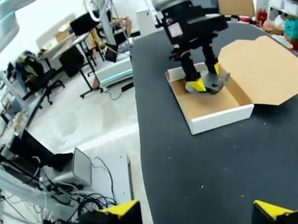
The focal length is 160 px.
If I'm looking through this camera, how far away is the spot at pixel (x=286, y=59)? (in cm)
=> Its depth is about 26.8 cm.
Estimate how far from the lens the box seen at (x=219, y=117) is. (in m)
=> Roughly 0.293 m.
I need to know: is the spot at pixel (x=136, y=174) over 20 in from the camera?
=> Yes.
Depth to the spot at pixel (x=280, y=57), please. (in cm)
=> Around 28.3 cm.
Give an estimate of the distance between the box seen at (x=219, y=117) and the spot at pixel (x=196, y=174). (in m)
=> Roughly 0.122 m.
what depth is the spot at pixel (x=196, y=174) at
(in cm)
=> Roughly 26.2 cm from the viewpoint.
